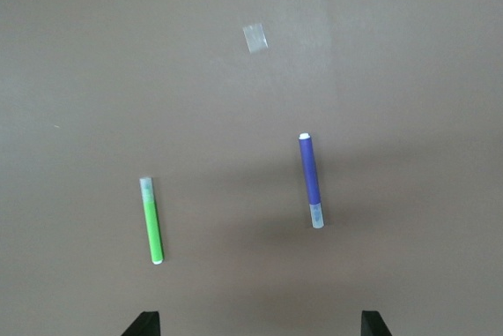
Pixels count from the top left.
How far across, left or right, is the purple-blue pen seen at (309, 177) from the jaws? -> right 4.6 cm
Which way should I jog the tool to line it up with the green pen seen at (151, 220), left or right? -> left
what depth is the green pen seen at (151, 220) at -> 49.7 cm
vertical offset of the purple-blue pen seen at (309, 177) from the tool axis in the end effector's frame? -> up 5.2 cm
